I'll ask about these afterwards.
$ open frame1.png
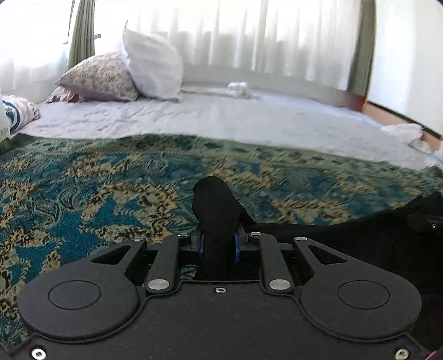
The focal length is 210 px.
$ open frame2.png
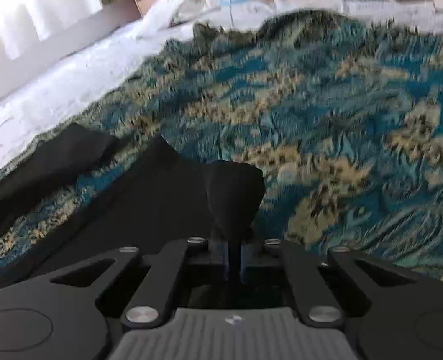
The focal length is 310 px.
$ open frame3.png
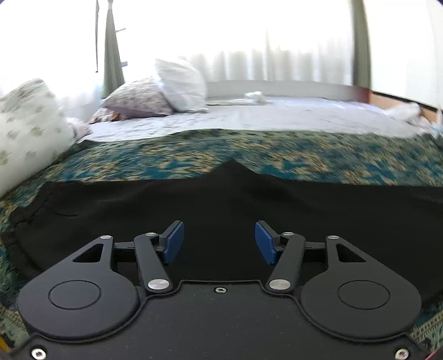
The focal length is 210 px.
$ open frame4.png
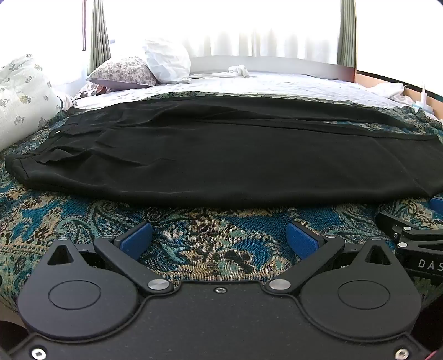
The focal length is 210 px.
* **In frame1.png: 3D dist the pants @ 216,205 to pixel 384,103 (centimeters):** 160
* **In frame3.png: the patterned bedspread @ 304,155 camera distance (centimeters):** 43
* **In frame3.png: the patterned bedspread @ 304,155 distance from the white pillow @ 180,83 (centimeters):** 82
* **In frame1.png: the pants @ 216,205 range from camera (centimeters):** 14
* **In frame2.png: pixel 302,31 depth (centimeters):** 38
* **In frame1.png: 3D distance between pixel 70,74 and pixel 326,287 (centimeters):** 106
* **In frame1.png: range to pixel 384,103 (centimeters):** 108
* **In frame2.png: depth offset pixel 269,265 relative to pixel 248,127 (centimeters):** -18
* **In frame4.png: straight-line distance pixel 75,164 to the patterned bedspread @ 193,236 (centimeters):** 21
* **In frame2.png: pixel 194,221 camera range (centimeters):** 21
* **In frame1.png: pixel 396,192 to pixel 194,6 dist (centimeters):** 156
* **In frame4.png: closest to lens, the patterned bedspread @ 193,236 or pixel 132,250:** pixel 132,250
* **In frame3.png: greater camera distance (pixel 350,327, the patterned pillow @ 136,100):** patterned pillow @ 136,100
